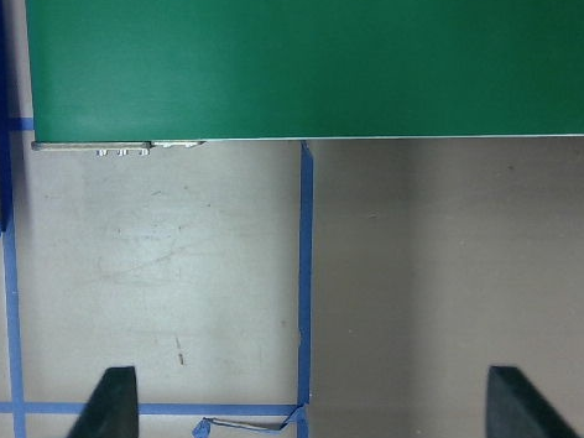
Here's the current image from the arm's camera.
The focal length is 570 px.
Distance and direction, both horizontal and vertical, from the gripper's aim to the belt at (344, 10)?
Right by 0.032 m; up by 0.137 m.
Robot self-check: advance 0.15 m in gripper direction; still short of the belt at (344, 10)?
Yes.
